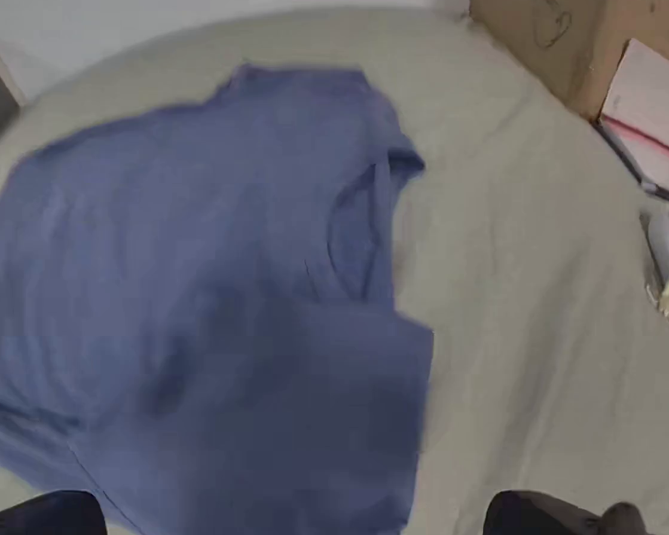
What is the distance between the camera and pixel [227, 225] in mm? 279 millimeters
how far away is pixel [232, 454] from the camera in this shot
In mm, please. 168 millimeters
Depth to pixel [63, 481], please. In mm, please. 148 millimeters
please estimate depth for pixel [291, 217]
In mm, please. 279 millimeters
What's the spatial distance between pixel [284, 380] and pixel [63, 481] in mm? 180 millimeters
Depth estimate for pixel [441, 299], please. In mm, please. 231 millimeters
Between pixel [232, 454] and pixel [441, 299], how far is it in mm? 170 millimeters
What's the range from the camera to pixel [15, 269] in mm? 284 millimeters
